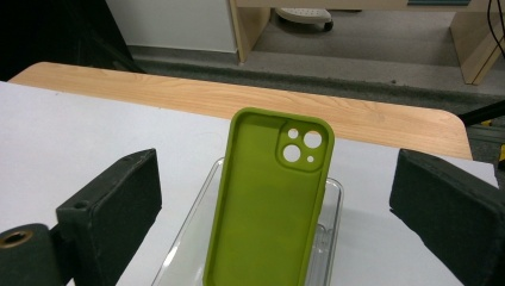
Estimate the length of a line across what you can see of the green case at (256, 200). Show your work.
True size ≈ 7.5 cm
Edge pixels: (218, 194), (319, 212)
Size in the image = √((319 - 218)² + (212 - 194)²) = 103 px
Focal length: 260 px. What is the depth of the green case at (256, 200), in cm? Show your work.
Depth = focal length · true size / size in the image = 260 · 7.5 / 103 = 18.9 cm
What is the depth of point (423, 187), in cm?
7.9
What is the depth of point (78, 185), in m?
0.30
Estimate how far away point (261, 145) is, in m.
0.20
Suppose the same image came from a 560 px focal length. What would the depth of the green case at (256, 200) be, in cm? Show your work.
Depth = focal length · true size / size in the image = 560 · 7.5 / 103 = 40.8 cm
